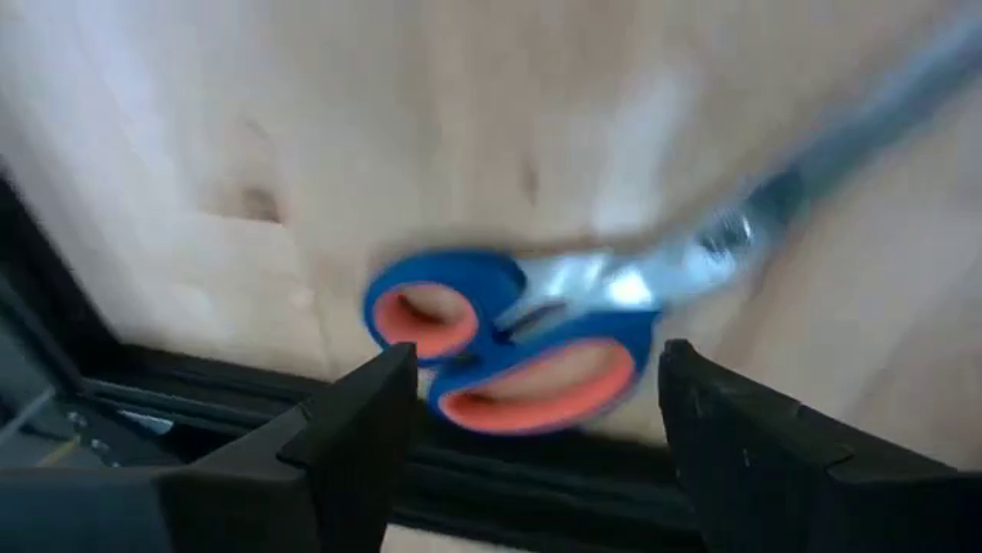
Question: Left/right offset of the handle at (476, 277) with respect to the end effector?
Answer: 0.015m left.

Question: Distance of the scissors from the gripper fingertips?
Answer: 0.044m.

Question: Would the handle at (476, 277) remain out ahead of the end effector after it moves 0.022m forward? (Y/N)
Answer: Y.

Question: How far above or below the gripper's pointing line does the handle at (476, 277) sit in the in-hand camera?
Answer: 0.007m up.

